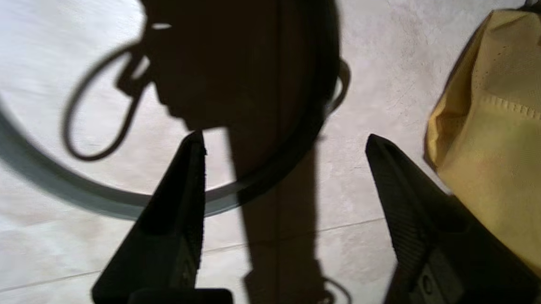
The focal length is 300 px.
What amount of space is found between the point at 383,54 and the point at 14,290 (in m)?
0.410

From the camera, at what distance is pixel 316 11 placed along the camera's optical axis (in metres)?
0.220

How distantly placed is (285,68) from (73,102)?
0.514ft

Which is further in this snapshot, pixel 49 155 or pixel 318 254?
pixel 318 254

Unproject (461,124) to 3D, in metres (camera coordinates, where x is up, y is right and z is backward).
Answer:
(0.025, 0.177, -0.279)

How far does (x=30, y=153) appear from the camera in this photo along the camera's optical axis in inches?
8.60

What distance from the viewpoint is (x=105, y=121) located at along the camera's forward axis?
22.3cm

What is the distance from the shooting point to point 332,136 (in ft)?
0.934

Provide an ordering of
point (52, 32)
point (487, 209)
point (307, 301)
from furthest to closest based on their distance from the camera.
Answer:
point (307, 301)
point (487, 209)
point (52, 32)

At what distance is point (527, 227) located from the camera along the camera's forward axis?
0.878 ft

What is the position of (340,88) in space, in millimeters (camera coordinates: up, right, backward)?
(54, 60, -259)

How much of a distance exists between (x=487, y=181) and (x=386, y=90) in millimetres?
124

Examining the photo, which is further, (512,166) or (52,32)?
(512,166)

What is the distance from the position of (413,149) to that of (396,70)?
0.099m

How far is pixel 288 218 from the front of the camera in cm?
33.0

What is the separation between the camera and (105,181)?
9.81 inches

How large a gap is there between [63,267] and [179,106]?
8.11 inches

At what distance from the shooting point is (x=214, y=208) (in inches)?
11.11

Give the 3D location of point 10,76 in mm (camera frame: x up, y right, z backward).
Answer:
(49, -168, -191)

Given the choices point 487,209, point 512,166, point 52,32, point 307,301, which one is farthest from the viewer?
point 307,301

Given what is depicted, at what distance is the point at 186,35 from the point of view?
0.207 metres

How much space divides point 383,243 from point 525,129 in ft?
0.741

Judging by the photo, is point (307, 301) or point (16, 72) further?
point (307, 301)
